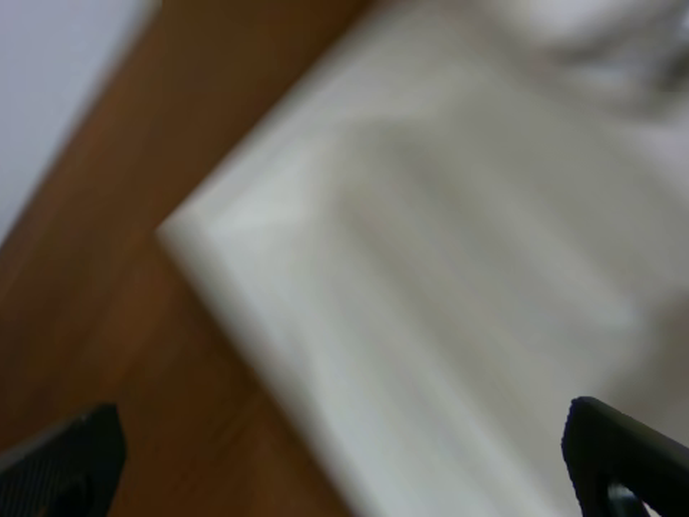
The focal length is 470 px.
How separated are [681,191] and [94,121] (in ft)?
1.174

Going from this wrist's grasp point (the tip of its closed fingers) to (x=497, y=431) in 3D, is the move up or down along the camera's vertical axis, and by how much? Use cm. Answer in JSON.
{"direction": "down", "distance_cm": 5.0}

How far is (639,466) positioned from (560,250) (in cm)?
16.6

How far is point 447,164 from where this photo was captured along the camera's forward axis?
243 mm

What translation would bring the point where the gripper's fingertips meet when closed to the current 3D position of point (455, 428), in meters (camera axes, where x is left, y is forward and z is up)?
(-0.056, 0.138, -0.051)

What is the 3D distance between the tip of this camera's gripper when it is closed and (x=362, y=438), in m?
0.166

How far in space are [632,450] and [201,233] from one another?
0.861 feet

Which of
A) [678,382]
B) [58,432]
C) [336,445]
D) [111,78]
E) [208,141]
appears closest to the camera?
[58,432]

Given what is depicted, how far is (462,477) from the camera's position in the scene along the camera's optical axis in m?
0.230

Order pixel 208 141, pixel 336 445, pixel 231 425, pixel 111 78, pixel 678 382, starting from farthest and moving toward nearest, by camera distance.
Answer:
pixel 111 78
pixel 208 141
pixel 231 425
pixel 336 445
pixel 678 382

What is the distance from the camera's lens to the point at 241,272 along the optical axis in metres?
0.281

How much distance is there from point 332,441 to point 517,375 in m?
0.105

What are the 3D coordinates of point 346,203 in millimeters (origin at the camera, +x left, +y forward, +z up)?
(-1, 260, 31)

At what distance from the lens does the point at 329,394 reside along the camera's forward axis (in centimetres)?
25.7

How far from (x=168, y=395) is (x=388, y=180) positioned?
0.624ft

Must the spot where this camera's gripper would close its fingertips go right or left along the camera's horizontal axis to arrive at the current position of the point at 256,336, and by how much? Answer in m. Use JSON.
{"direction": "left", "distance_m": 0.052}

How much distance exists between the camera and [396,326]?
247mm

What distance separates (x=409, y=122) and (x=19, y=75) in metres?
0.242

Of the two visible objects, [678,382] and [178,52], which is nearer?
[678,382]

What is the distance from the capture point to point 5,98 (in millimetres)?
288

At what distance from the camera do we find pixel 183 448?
0.938 feet

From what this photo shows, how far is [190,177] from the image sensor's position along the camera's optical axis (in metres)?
0.299

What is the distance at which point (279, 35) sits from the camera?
286 millimetres

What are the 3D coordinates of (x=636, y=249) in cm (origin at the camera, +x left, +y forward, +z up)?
(-13.4, 21.2, 0.4)

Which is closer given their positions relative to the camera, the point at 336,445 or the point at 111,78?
the point at 336,445

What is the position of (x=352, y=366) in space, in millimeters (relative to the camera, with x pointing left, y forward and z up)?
(-4, 253, -59)

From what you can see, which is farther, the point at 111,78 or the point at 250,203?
the point at 111,78
